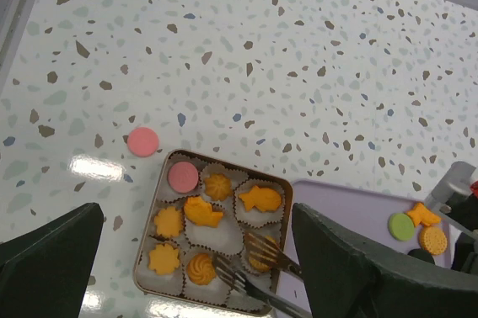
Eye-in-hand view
The pink disc measures 4.3 cm across.
The image puts the brown box at a depth of 44.5 cm.
